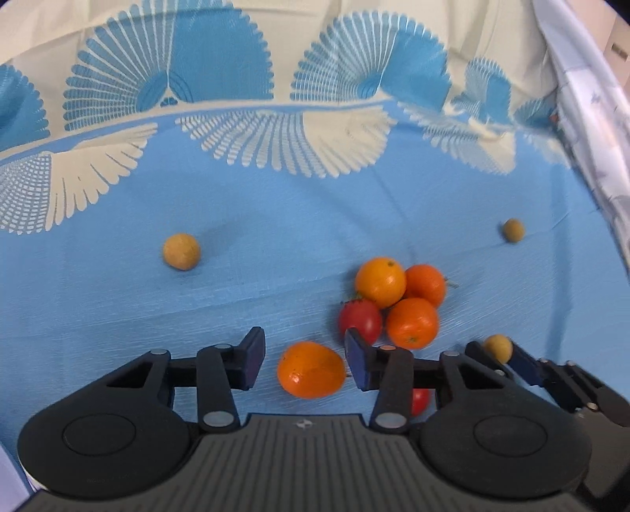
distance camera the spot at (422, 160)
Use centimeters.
Its depth is about 32.0 centimeters.

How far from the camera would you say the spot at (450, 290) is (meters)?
The depth is 0.227 meters.

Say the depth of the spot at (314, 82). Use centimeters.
I'd say 33.1 centimeters.

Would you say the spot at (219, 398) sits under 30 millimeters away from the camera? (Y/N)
N

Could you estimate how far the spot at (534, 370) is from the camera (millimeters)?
152 millimeters from the camera.

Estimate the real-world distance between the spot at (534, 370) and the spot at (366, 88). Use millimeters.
I'd say 393 millimeters.

